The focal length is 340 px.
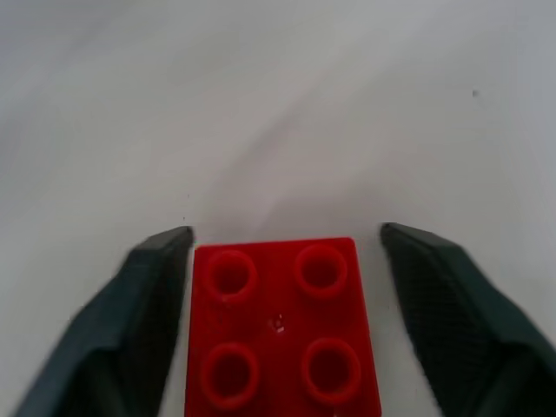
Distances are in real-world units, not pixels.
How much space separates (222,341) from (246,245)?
0.89 inches

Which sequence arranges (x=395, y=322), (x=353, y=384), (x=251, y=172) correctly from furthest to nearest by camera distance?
1. (x=251, y=172)
2. (x=395, y=322)
3. (x=353, y=384)

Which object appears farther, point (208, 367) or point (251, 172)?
point (251, 172)

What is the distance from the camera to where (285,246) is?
83 millimetres

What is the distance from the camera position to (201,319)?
0.255 ft

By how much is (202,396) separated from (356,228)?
6.6 cm

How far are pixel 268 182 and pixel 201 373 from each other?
68 millimetres

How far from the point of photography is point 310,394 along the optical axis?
0.069 metres

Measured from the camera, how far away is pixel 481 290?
6.5 centimetres

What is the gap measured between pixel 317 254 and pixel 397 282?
0.026 meters

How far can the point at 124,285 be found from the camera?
69 millimetres

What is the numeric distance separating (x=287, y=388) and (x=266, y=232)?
0.052m

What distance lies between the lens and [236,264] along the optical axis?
0.082 m

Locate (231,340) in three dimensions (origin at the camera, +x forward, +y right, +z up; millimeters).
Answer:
(75, -9, -30)

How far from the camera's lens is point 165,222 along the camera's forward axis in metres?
0.118

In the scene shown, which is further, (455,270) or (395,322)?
(395,322)

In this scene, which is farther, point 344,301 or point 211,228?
point 211,228

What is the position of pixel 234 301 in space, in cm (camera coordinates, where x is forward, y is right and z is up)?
(7.7, -0.9, -2.1)

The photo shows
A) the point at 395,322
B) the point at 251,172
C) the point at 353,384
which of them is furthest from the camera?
the point at 251,172

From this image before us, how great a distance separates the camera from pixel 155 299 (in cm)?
7.4

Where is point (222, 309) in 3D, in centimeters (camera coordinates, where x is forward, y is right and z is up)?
(7.8, -1.2, -2.4)

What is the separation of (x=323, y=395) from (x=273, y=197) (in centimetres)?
6.7

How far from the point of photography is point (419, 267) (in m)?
0.080
